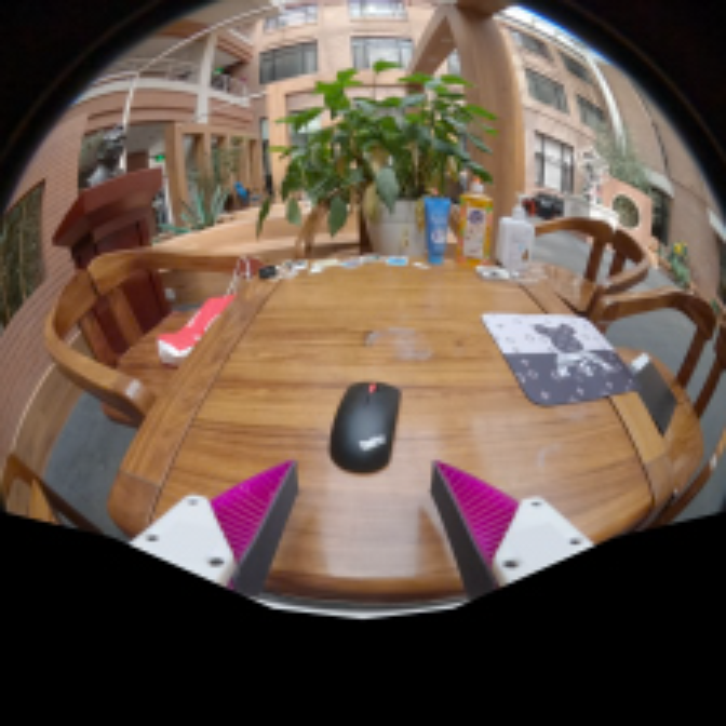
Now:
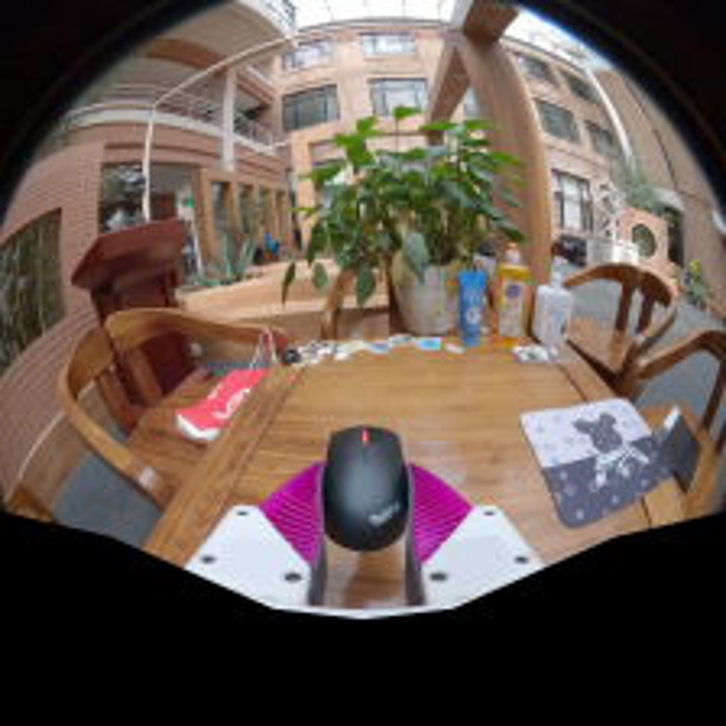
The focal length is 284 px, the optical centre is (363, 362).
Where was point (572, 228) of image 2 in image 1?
[551, 188]
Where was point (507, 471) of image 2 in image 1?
[470, 352]
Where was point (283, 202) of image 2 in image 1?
[255, 150]
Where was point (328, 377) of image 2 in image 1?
[304, 286]
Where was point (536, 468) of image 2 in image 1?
[497, 353]
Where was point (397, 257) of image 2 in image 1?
[368, 191]
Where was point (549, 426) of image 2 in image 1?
[509, 324]
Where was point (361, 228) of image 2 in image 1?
[335, 166]
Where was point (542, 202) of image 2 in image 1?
[518, 155]
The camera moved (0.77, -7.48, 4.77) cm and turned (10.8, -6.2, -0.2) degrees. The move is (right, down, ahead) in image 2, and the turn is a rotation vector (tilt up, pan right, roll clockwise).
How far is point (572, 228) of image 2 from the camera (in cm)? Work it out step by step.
Same point in image 1: (551, 188)
Lens distortion: too large to triangulate
Estimated depth ≈ 485.7 cm
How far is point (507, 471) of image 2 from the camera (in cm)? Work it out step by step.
Same point in image 1: (470, 352)
Lens distortion: too large to triangulate
Estimated depth ≈ 28.5 cm
